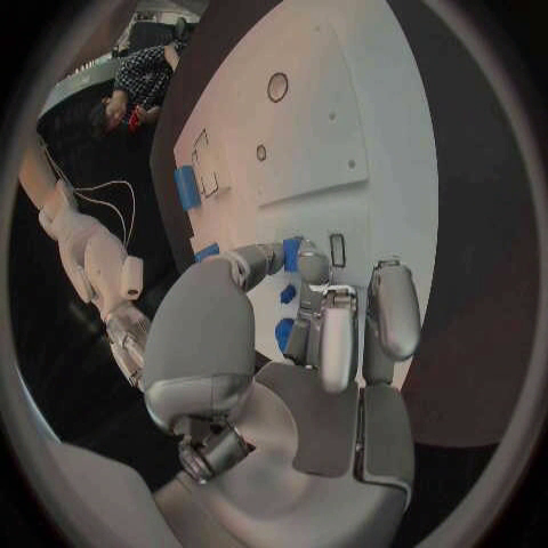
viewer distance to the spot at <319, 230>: 0.128m
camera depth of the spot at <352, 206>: 0.104m
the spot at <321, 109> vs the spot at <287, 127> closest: the spot at <321, 109>
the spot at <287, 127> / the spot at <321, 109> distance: 0.032m
